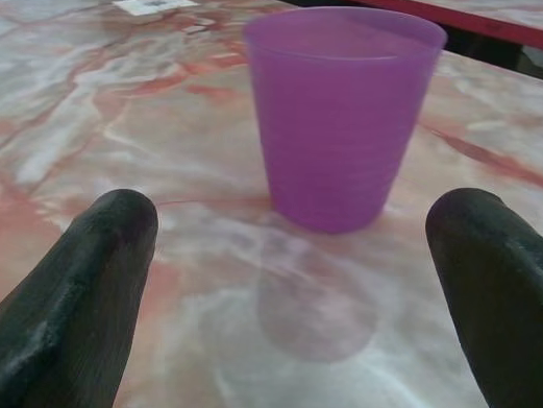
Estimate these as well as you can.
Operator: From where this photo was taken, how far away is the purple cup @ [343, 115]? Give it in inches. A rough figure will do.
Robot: 6
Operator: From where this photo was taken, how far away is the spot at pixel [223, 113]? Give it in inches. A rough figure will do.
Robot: 11
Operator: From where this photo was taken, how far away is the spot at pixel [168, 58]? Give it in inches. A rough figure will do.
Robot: 15
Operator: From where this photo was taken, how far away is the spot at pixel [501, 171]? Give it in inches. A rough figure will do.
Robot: 9
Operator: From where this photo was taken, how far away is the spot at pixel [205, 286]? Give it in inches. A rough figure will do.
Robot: 6
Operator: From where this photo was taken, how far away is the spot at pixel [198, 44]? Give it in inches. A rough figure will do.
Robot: 17
